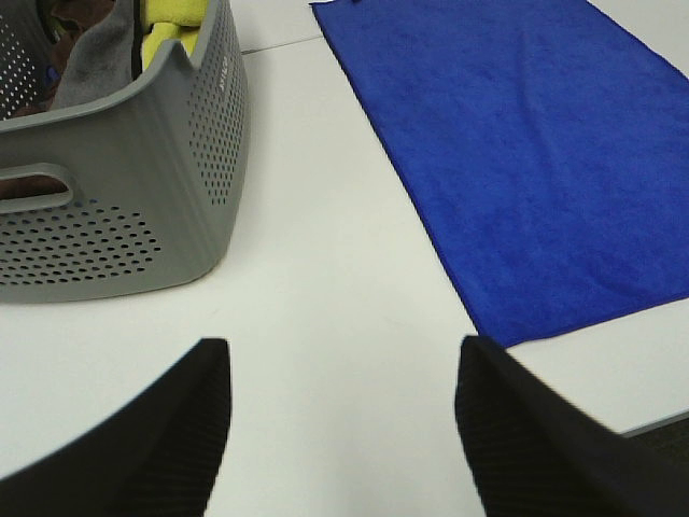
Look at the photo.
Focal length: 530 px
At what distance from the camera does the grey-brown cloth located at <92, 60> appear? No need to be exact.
approx. 49 centimetres
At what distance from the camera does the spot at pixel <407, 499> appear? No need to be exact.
approx. 33 centimetres
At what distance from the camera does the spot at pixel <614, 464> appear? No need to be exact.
approx. 7 centimetres
